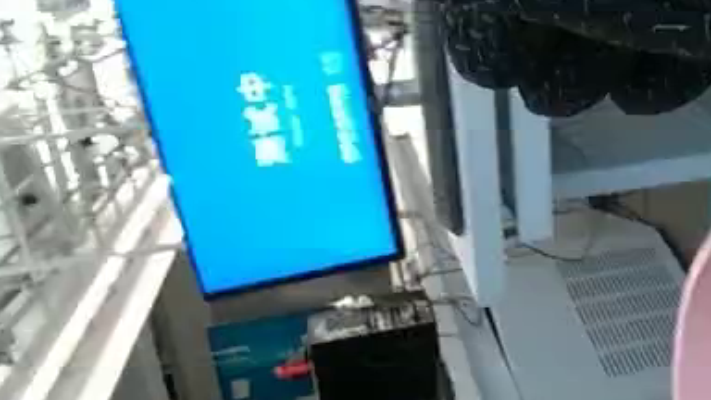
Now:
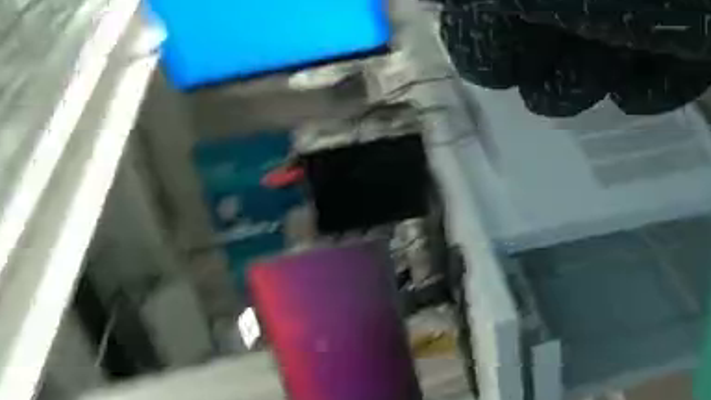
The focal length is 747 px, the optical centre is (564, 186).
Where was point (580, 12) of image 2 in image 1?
on the gripper
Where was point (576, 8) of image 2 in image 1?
on the gripper
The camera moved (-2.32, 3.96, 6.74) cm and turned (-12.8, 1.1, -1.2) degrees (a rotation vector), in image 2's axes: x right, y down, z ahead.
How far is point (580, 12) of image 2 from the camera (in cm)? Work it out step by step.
Same point in image 1: it moves with the camera, so can't triangulate
Depth by eye ≈ 7.5 cm
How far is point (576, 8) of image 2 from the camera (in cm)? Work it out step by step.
Same point in image 1: it moves with the camera, so can't triangulate
Depth by eye ≈ 7.4 cm
